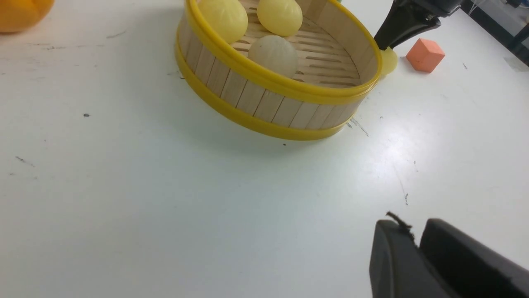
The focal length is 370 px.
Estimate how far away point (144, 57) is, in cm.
38.0
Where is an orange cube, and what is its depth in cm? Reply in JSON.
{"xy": [425, 56], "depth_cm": 56.9}
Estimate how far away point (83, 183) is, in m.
0.271
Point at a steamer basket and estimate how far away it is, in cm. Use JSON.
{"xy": [300, 108], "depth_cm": 35.0}
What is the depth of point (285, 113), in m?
0.355
